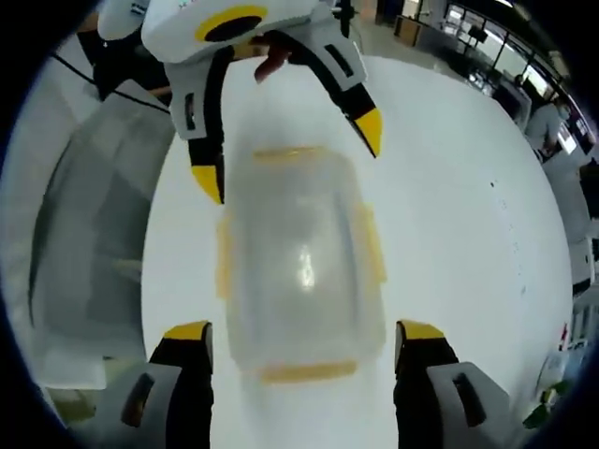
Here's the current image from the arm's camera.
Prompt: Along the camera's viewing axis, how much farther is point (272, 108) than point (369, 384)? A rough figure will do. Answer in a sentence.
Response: How much farther point (272, 108) is than point (369, 384) from the camera: 14 cm.

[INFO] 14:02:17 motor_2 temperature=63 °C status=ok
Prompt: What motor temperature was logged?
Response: 63 °C

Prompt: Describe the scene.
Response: A fisheye view looks down on a white tabletop holding a translucent rectangular container with yellowish clips on its sides. Grey and black grippers with yellow tips reach in from the top and bottom. A grey bin sits on the left, and a room with windows is visible at the upper right.

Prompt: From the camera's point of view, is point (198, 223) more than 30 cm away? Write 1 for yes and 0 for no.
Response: 0

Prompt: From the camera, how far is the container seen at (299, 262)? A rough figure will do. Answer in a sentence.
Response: The camera depth at the container seen at (299, 262) is 20 cm.

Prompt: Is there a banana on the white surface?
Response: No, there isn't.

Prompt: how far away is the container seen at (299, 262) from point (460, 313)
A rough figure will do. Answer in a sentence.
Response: The 3D distance between point (460, 313) and the container seen at (299, 262) comes to 22 cm.

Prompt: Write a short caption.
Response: Yellow-tipped grippers around a clear plastic container on a white table.

